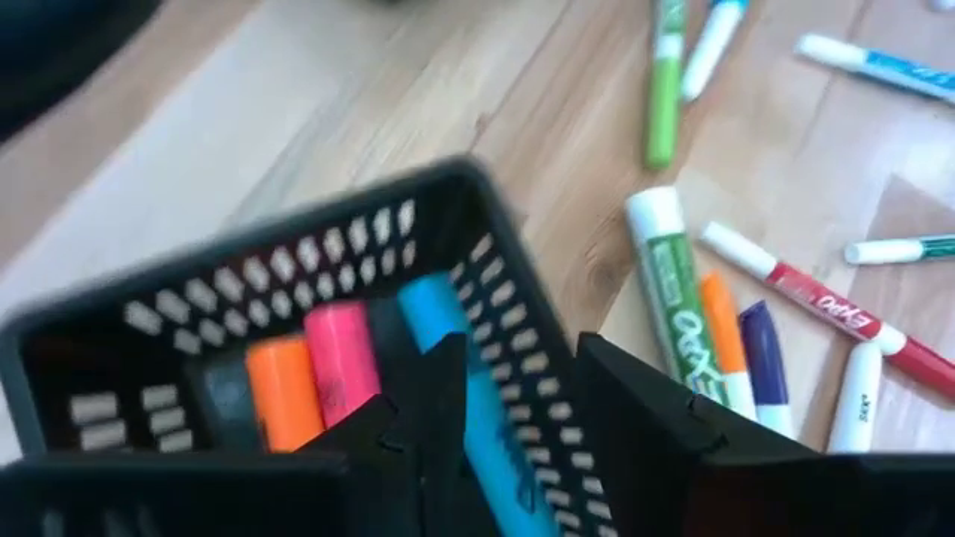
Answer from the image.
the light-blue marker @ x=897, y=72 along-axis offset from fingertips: 142 mm
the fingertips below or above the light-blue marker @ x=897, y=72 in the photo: below
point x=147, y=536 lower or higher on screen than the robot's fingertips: lower
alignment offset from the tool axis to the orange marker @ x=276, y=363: left by 69 mm, down by 16 mm
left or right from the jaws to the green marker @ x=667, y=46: right
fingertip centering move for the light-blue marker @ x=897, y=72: right by 181 mm, up by 67 mm
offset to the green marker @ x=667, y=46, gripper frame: right by 67 mm, up by 76 mm, forward by 124 mm
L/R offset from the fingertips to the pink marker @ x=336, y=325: left by 52 mm
